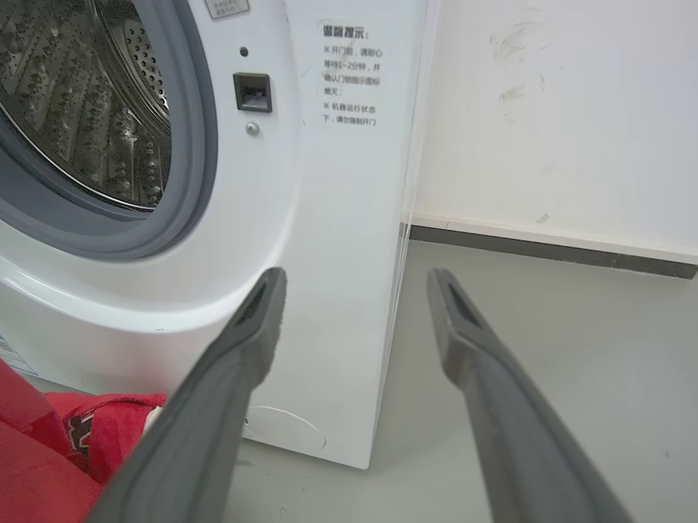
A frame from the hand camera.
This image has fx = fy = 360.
depth of the spot at (583,308)
(in m) No need to be exact.
=> Depth: 0.75m.
depth of the spot at (407,52)
(in m) No need to be exact.
=> Depth: 0.17m.
depth of the spot at (672,180)
(in m) No need to be exact.
=> Depth: 0.71m.
depth of the spot at (137,73)
(in m) No need to be exact.
=> Depth: 0.64m.
depth of the spot at (408,361)
(in m) No need to be exact.
=> Depth: 0.65m.
depth of the spot at (573,32)
(in m) No need to be exact.
=> Depth: 0.61m.
